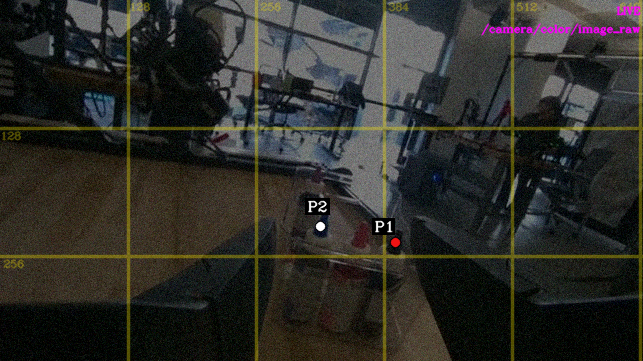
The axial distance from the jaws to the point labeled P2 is 7 in.
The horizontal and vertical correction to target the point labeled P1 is 2 in right and 4 in down.
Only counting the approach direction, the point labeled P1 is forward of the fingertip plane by 7 in.
